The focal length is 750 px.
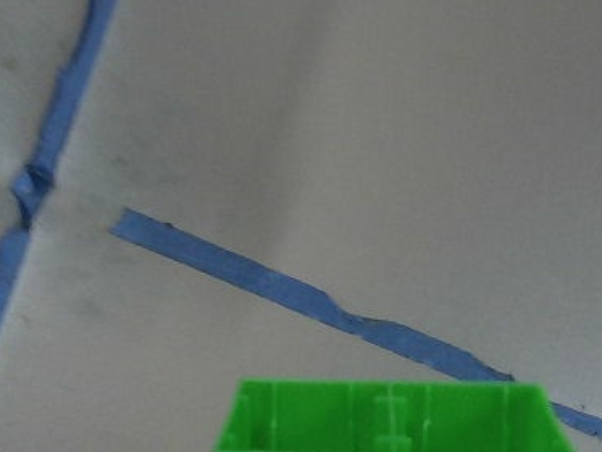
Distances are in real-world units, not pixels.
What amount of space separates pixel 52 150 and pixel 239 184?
6.1cm

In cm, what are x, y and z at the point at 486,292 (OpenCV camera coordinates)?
(6.2, 2.3, 24.9)

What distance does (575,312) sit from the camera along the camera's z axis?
249mm

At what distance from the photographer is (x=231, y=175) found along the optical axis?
24.8cm

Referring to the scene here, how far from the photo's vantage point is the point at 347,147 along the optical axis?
24.5 cm

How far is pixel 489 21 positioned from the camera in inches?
9.43

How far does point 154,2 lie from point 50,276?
0.10m

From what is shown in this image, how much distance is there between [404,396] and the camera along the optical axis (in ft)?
0.51

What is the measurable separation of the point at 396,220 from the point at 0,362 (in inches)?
5.61

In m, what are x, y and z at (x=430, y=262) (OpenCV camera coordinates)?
(0.043, 0.012, 0.249)

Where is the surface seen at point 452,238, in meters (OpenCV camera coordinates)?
(0.050, 0.004, 0.248)

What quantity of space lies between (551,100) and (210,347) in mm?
139

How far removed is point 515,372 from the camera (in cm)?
25.2

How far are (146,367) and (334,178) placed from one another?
91 millimetres

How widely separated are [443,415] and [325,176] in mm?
110

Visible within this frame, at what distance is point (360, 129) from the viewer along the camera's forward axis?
0.24 metres

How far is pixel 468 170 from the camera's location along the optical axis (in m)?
0.24

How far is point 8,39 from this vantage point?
0.803 ft
